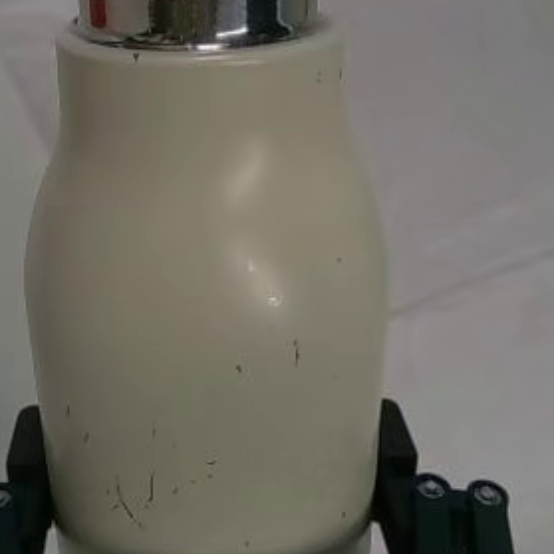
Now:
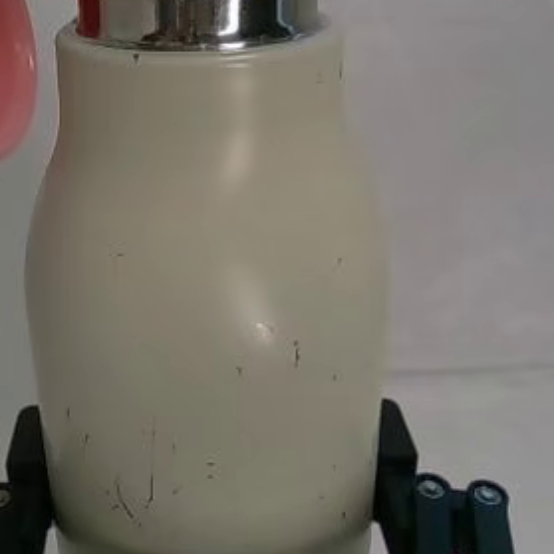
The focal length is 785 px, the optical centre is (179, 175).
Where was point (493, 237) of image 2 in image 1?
[388, 176]
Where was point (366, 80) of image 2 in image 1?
hidden
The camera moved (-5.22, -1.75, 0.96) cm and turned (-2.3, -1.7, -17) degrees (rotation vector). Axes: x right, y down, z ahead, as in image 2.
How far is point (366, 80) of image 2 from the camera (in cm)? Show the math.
Match in image 1: hidden, so can't triangulate
Depth by eye: about 53.0 cm
